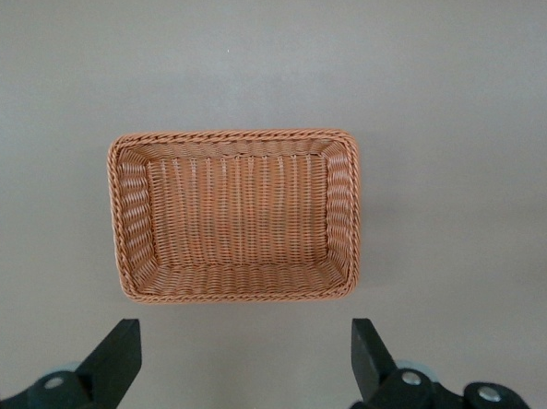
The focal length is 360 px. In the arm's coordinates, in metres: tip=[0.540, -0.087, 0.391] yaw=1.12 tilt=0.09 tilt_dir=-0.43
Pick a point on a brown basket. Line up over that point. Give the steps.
Brown basket: at (228, 216)
Spot straight below the gripper: (262, 189)
Error right in the image ≈ -0.053 m
Error up in the image ≈ -0.041 m
Image right, in the arm's axes = (cos(yaw), sin(yaw)) = (cos(1.12), sin(1.12)) = (0.436, 0.900)
Image up, in the arm's axes = (-sin(yaw), cos(yaw)) = (-0.900, 0.436)
Move = error right × image right + error up × image up = -0.053 × (0.436, 0.900) + (-0.041) × (-0.900, 0.436) = (0.014, -0.066) m
New position = tip + move = (0.540, -0.087) + (0.014, -0.066) = (0.554, -0.153) m
Distance to move = √(0.014² + (-0.066)²) = 0.067 m
Already lined up (within 0.02 m)? 0.067 ≥ 0.02, so no
